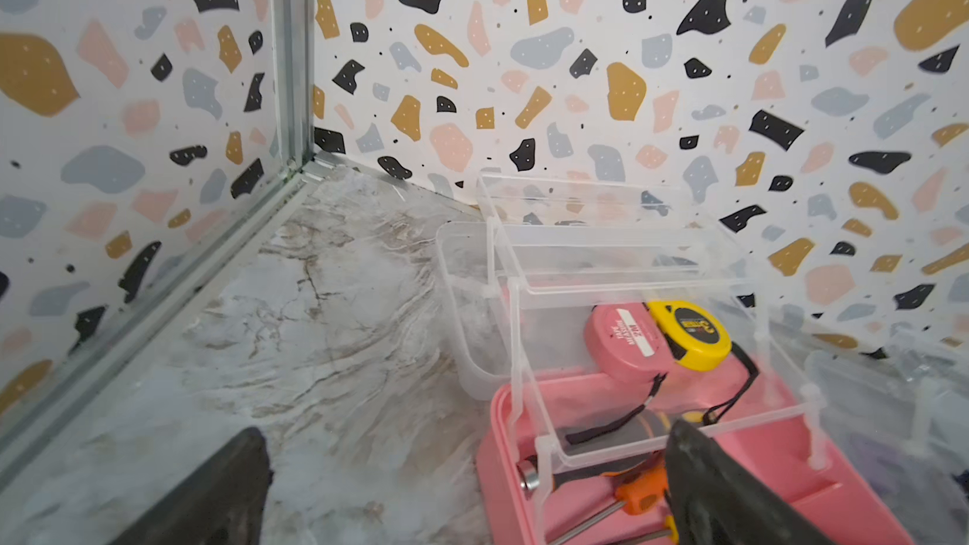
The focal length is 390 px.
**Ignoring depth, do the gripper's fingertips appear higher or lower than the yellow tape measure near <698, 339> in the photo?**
Lower.

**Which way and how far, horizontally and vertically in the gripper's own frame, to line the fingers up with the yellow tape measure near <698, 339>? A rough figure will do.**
7 inches to the right, 5 inches down.

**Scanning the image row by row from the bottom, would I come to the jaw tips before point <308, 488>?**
No.

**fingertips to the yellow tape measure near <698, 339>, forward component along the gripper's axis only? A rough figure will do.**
Approx. 6 inches.

